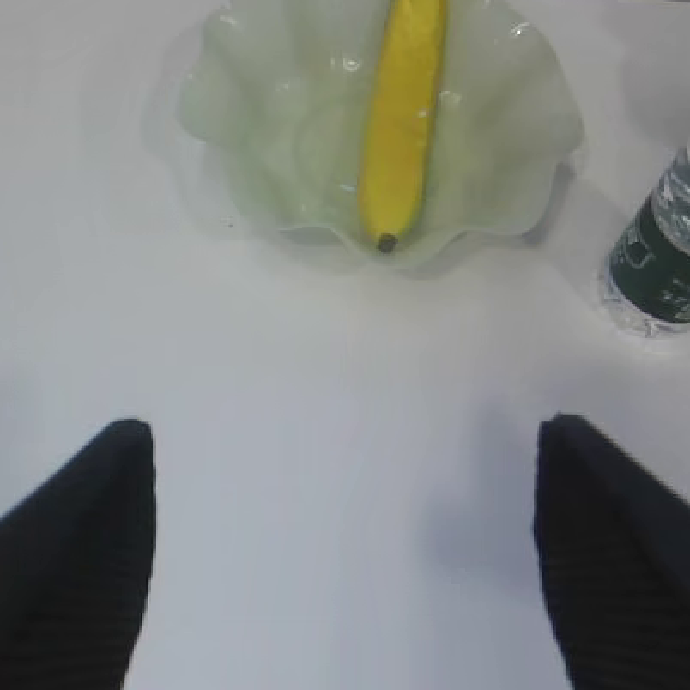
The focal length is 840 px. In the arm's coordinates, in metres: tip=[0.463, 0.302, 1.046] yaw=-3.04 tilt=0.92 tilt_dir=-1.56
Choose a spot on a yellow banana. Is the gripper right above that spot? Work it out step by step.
Yellow banana: at (407, 72)
Where the gripper would land: (258, 669)
Offset right in the image ≈ 0.067 m
Offset up in the image ≈ 0.305 m
Image right, in the arm's axes = (cos(yaw), sin(yaw)) = (cos(-3.04), sin(-3.04)) = (-0.995, -0.101)
Image up, in the arm's axes = (-sin(yaw), cos(yaw)) = (0.101, -0.995)
Move = offset right × image right + offset up × image up = 0.067 × (-0.995, -0.101) + 0.305 × (0.101, -0.995) = (-0.036, -0.310) m
New position = tip + move = (0.463, 0.302) + (-0.036, -0.310) = (0.427, -0.008) m
Length of the move = √((-0.036)² + (-0.310)²) = 0.312 m
Lined up (within 0.02 m)? 0.312 ≥ 0.02, so no
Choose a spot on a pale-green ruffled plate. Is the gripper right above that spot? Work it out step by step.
Pale-green ruffled plate: at (278, 86)
Where the gripper would land: (258, 669)
Offset right in the image ≈ -0.005 m (measured in the arm's xy plane; from this camera angle, the point appears right of the landing spot)
Offset up in the image ≈ 0.315 m
Image right, in the arm's axes = (cos(yaw), sin(yaw)) = (cos(-3.04), sin(-3.04)) = (-0.995, -0.101)
Image up, in the arm's axes = (-sin(yaw), cos(yaw)) = (0.101, -0.995)
Move = offset right × image right + offset up × image up = -0.005 × (-0.995, -0.101) + 0.315 × (0.101, -0.995) = (0.037, -0.313) m
New position = tip + move = (0.463, 0.302) + (0.037, -0.313) = (0.500, -0.011) m
Length of the move = √(0.037² + (-0.313)²) = 0.315 m
Lined up (within 0.02 m)? 0.315 ≥ 0.02, so no
